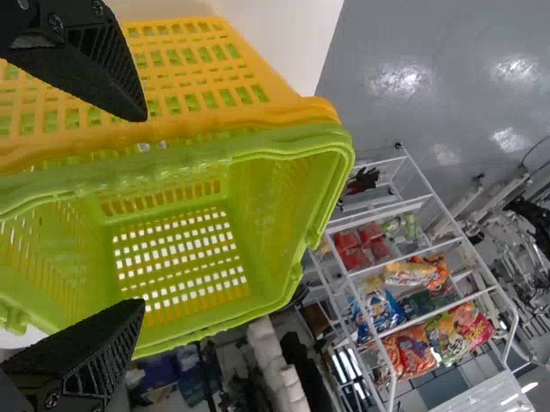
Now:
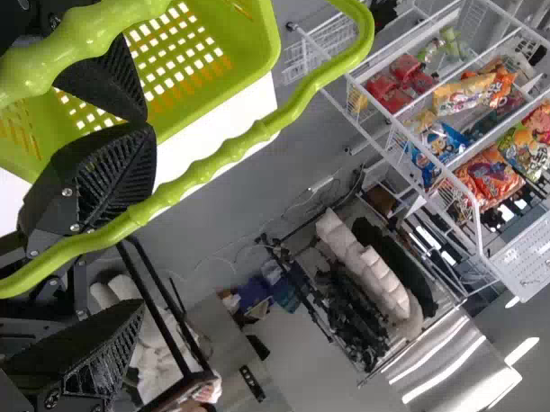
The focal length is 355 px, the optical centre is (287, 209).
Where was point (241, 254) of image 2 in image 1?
hidden
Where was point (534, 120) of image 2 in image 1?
[457, 313]
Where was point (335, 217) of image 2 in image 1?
[269, 324]
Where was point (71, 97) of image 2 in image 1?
[127, 275]
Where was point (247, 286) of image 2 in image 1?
[156, 364]
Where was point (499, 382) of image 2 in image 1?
out of view
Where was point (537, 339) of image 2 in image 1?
out of view
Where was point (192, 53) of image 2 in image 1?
[225, 273]
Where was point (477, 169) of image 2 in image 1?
[404, 341]
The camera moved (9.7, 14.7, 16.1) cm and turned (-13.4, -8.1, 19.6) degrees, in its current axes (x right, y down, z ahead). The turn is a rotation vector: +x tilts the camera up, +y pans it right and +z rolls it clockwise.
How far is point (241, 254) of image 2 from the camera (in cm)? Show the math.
In image 1: hidden, so can't triangulate
Estimated depth ≈ 340.3 cm
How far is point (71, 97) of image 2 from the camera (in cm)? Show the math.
In image 1: (127, 275)
Lens distortion: small
Without the rotation = (127, 275) rotated by (13.4, 8.1, -19.6) degrees = (202, 229)
Shift in y = 229 − 97 = 132 px
Pixels from centre = 229 − 209 = 20 px
Depth = (focal length × move down − pixels from centre × move ahead) / shift = (355 × 14.7 − 20 × 16.1) / 132 = (5218.5 − 322) / 132 = 4896.5 / 132 = 37.1 cm
